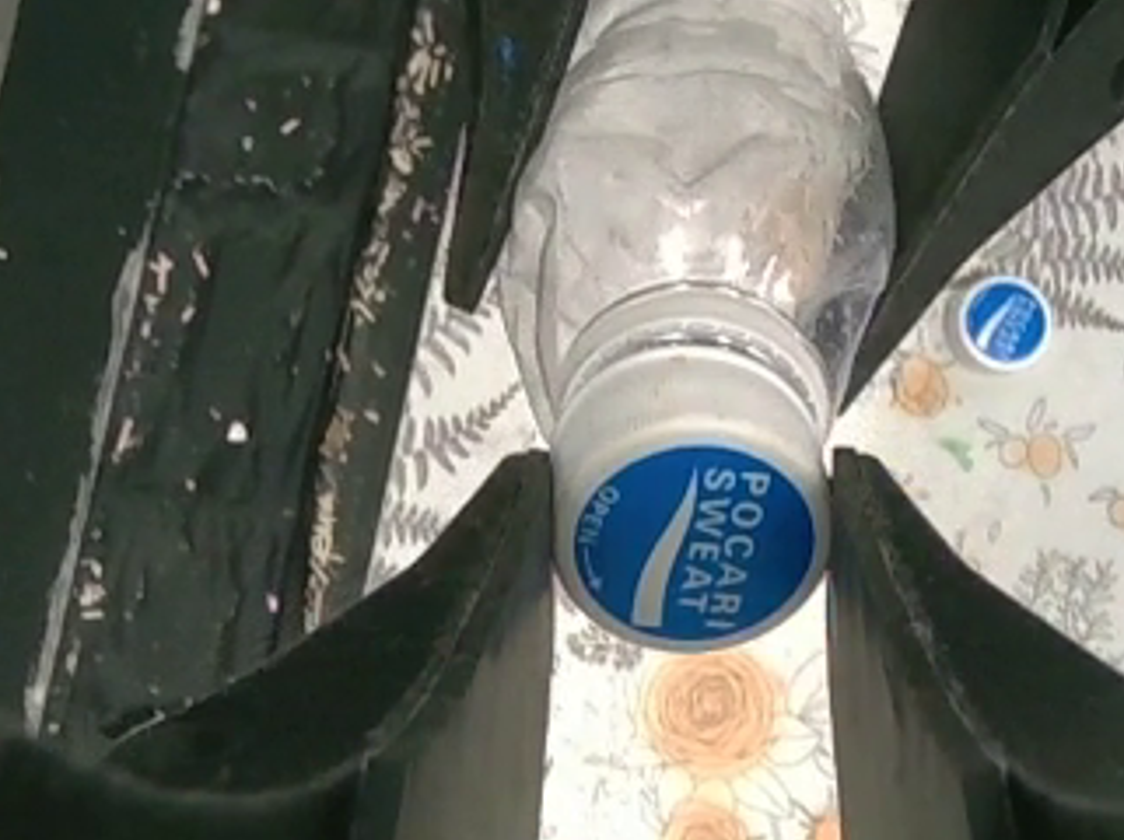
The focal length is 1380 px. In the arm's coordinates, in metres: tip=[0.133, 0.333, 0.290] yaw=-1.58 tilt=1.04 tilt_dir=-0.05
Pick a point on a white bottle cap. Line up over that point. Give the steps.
White bottle cap: at (691, 449)
Spot straight below the gripper: (699, 482)
Error right in the image ≈ -0.002 m
Error up in the image ≈ 0.003 m
Image right, in the arm's axes = (cos(yaw), sin(yaw)) = (cos(-1.58), sin(-1.58)) = (-0.009, -1.000)
Image up, in the arm's axes = (-sin(yaw), cos(yaw)) = (1.000, -0.009)
Move = error right × image right + error up × image up = -0.002 × (-0.009, -1.000) + 0.003 × (1.000, -0.009) = (0.003, 0.002) m
Goal = tip + move = (0.133, 0.333) + (0.003, 0.002) = (0.136, 0.335) m
Length of the move = √(0.003² + 0.002²) = 0.004 m
Lined up to begin with (within 0.02 m)? 0.004 < 0.02, so yes
